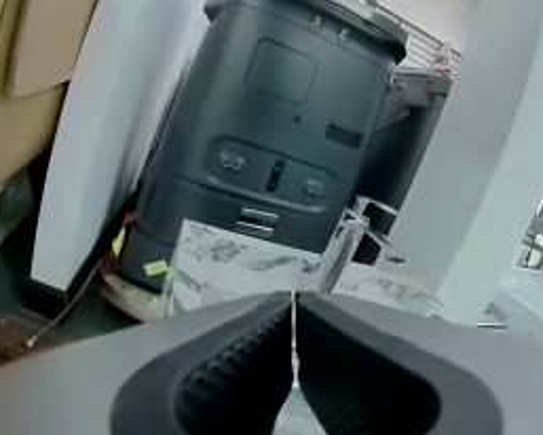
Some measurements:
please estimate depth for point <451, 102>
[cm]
71.0 centimeters
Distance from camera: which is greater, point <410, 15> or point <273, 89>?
point <410, 15>
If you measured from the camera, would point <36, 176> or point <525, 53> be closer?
point <525, 53>
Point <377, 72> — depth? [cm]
76.7 centimeters
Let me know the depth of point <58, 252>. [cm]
71.4 centimeters
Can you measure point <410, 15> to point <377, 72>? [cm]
518.6 centimeters
